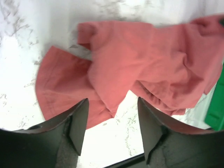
1. How far off are the gripper fingertips from the t-shirt at <140, 66>, in centimeters? A rough figure will do.
Around 13 cm to the t-shirt at <140, 66>.
